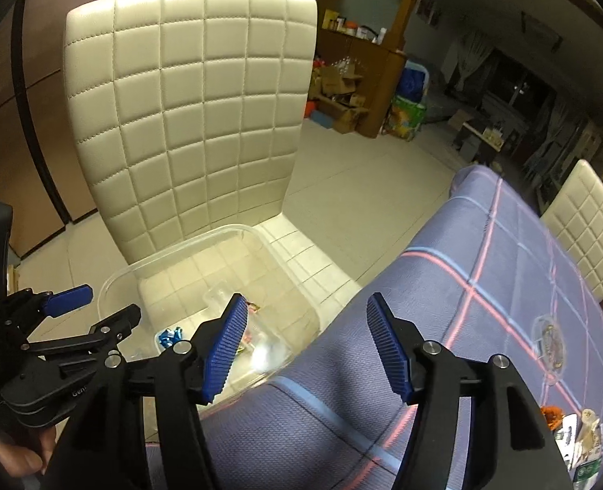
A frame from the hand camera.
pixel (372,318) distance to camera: 11.1 cm
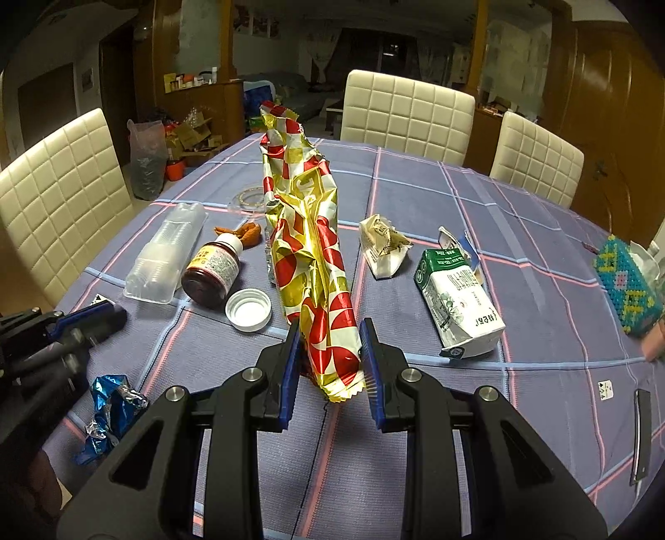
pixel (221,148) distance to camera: 201.5 cm
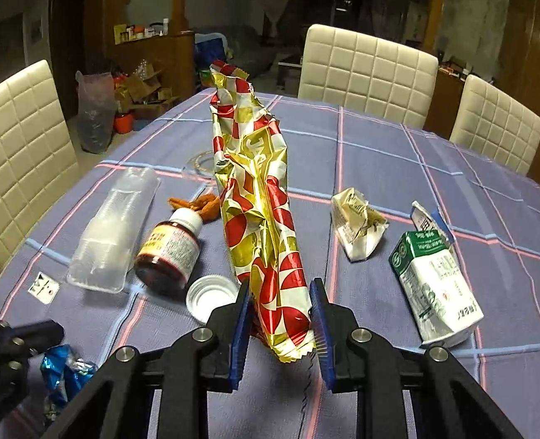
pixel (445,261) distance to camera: 18.2 cm
